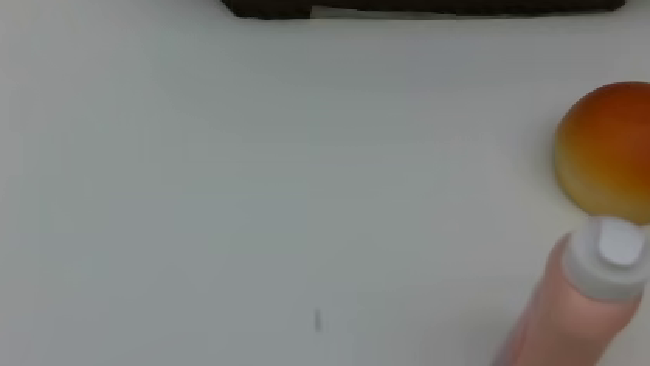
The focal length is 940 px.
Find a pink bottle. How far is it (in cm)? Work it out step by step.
Position in the image: (588, 292)
Edges: (528, 306), (605, 346)
Apparent size = sqrt((605 - 528)**2 + (346 - 306)**2) = 87 px
Physical size ~ 2.8 cm
Distance = focal length * physical size / apparent size = 940 * 2.8 / 87 = 30.3 cm
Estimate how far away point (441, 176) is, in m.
0.477
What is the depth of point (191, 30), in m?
0.542
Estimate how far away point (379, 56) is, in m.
0.531
